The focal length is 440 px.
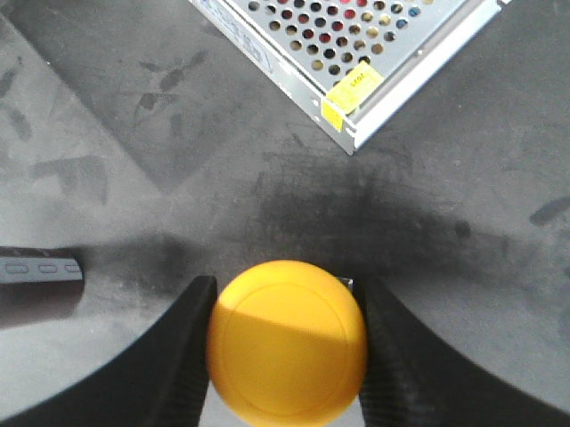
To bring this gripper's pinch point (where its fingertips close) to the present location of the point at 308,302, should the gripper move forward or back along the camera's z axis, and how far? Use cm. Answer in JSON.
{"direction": "back", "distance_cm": 1.9}

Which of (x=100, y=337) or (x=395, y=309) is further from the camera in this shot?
(x=100, y=337)

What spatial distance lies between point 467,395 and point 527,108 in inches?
6.07

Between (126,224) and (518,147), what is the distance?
168mm

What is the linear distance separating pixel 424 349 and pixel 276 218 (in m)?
0.11

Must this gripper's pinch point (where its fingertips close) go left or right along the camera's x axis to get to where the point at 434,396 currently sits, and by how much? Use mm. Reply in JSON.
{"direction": "right", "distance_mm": 22}

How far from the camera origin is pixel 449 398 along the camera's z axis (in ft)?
0.22

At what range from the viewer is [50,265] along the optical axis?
0.552 ft

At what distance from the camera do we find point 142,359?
7.8cm

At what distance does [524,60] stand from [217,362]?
0.17m

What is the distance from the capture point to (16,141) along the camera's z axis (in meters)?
0.20

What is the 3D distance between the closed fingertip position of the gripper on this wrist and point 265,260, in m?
0.06

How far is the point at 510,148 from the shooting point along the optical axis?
18.3 centimetres

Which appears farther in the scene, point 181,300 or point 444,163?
point 444,163

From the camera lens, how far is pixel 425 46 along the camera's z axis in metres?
0.16

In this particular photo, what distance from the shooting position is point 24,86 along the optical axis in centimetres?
20.8

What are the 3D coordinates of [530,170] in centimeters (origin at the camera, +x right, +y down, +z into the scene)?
(9.9, -1.2, 18.1)

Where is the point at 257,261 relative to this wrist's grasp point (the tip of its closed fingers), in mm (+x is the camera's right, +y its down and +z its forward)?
(-12, -4, 64)

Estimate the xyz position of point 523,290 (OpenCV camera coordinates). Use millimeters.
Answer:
(93, 36, 173)

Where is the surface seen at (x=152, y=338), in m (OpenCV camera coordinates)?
(-0.026, 0.027, 0.085)

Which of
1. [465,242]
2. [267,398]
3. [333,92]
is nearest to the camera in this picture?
[267,398]

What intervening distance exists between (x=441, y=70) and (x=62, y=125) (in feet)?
0.56

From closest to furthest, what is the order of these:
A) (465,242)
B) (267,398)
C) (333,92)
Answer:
(267,398) < (333,92) < (465,242)

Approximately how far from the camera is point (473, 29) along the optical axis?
0.18 meters

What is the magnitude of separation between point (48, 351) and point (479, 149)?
199mm

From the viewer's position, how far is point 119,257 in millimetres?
190

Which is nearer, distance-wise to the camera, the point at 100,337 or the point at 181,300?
the point at 181,300
